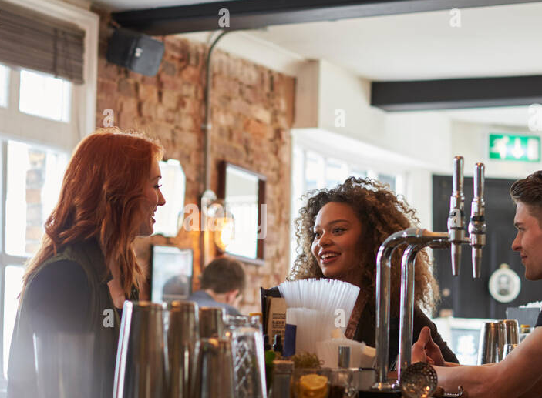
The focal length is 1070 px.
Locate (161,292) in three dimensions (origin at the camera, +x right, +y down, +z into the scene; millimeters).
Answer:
(-661, 567, 6410)

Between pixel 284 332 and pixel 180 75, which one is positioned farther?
pixel 180 75

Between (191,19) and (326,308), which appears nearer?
(326,308)

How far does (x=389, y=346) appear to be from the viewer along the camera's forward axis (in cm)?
310

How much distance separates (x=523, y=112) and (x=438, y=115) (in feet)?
2.53

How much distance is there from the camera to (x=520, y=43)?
7.34m

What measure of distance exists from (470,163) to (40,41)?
5897 mm

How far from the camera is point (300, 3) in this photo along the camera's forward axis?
5904 mm

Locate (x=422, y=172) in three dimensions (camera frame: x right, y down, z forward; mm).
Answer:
(1423, -250, 10129)

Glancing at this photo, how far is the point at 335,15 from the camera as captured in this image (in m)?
6.02

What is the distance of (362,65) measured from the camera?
8.19 m

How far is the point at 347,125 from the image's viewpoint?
830cm

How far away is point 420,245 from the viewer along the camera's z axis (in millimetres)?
2556

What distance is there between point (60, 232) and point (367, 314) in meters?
1.24

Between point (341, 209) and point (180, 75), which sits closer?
point (341, 209)

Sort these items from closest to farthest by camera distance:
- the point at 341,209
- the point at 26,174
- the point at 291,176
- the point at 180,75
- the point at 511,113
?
1. the point at 341,209
2. the point at 26,174
3. the point at 180,75
4. the point at 291,176
5. the point at 511,113

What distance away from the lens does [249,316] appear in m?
2.01

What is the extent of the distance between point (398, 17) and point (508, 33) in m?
0.84

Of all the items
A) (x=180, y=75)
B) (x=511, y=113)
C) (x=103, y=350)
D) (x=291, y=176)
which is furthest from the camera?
(x=511, y=113)

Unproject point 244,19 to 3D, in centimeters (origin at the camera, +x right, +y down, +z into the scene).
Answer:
(-15, -101, 609)

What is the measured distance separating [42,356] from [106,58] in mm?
4605

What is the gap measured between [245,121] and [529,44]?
198cm

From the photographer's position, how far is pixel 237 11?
19.7 ft
